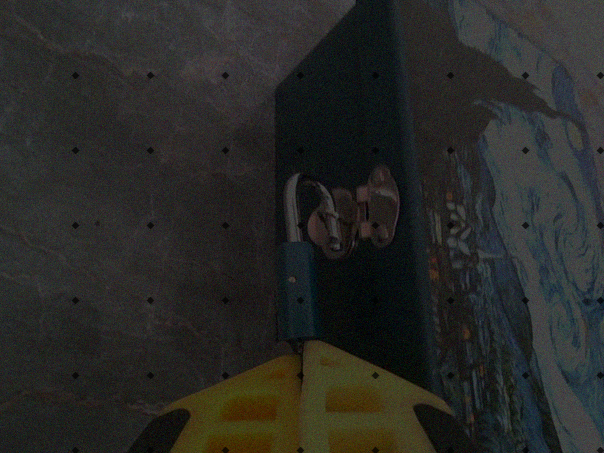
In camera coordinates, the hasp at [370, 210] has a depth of 4.1 inches.
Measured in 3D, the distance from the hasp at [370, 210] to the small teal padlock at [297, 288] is 1.2 inches.
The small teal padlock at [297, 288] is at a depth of 3.6 inches.
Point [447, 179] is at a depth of 4.0 inches.
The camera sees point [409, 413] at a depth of 2.4 inches.
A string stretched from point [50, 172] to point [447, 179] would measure 4.7 inches.
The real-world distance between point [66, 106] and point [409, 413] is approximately 5.3 inches.
